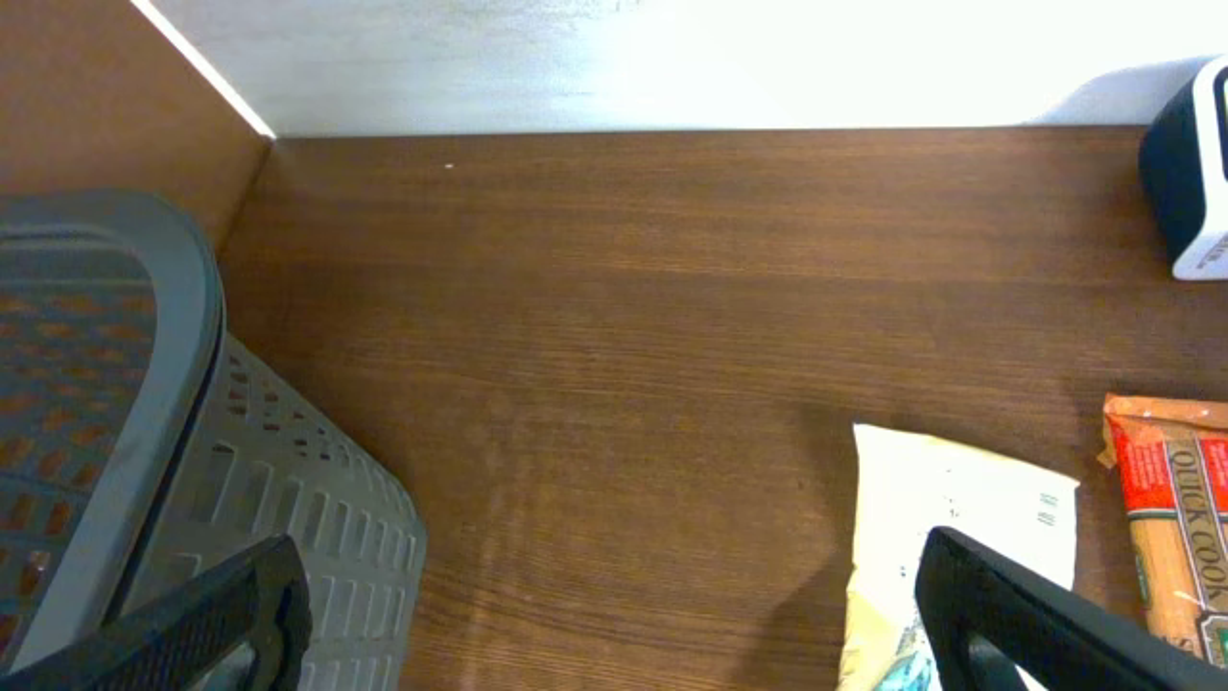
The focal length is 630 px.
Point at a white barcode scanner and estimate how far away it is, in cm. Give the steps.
Location: (1182, 154)
Opposite edges: (1183, 89), (1183, 279)
Span in pixels = 279 - 89 = 190 px
True span ≈ 12.4 cm
Distance = focal length × true span / span in pixels = 630 × 12.4 / 190 = 41.1 cm
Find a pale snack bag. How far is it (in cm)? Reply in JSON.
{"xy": [935, 482], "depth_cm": 35.0}
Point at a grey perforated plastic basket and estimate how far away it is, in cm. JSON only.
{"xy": [173, 459], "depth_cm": 16.9}
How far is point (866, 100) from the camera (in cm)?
50.7
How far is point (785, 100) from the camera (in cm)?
51.9
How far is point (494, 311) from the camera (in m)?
0.511
